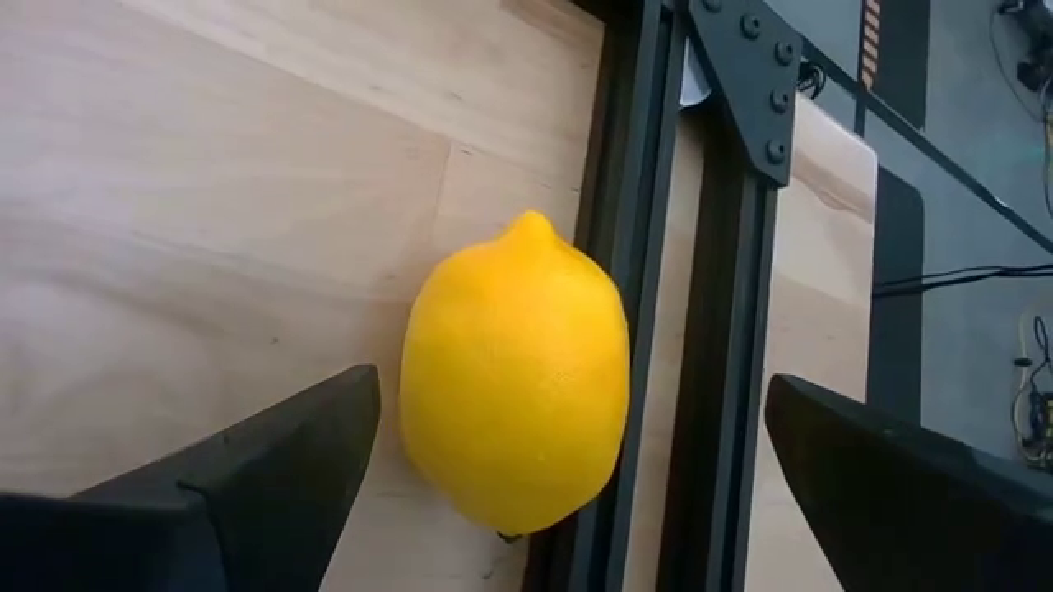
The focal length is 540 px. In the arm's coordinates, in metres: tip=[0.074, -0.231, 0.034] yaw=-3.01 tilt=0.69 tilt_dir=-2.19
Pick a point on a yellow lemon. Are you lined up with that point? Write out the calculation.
Yellow lemon: at (514, 395)
Going straight down, the gripper lands at: (578, 389)
Offset right in the picture ≈ -0.012 m
Offset up in the picture ≈ 0.000 m
Picture right, in the arm's axes = (cos(yaw), sin(yaw)) = (cos(-3.01), sin(-3.01)) = (-0.991, -0.131)
Picture up, in the arm's axes = (-sin(yaw), cos(yaw)) = (0.131, -0.991)
Move = offset right × picture right + offset up × picture up = -0.012 × (-0.991, -0.131) + 0.000 × (0.131, -0.991) = (0.012, 0.002) m
Goal = tip + move = (0.074, -0.231) + (0.012, 0.002) = (0.086, -0.229) m
Distance to move = √(0.012² + 0.002²) = 0.012 m
Lined up (within 0.02 m)? 0.012 < 0.02, so yes
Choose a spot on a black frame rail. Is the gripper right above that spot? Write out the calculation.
Black frame rail: at (634, 247)
Going straight down, the gripper lands at: (578, 389)
Offset right in the picture ≈ 0.047 m
Offset up in the picture ≈ 0.042 m
Picture right, in the arm's axes = (cos(yaw), sin(yaw)) = (cos(-3.01), sin(-3.01)) = (-0.991, -0.131)
Picture up, in the arm's axes = (-sin(yaw), cos(yaw)) = (0.131, -0.991)
Move = offset right × picture right + offset up × picture up = 0.047 × (-0.991, -0.131) + 0.042 × (0.131, -0.991) = (-0.041, -0.048) m
Goal = tip + move = (0.074, -0.231) + (-0.041, -0.048) = (0.033, -0.279) m
Distance to move = √((-0.041)² + (-0.048)²) = 0.063 m
Lined up (within 0.02 m)? 0.063 ≥ 0.02, so no
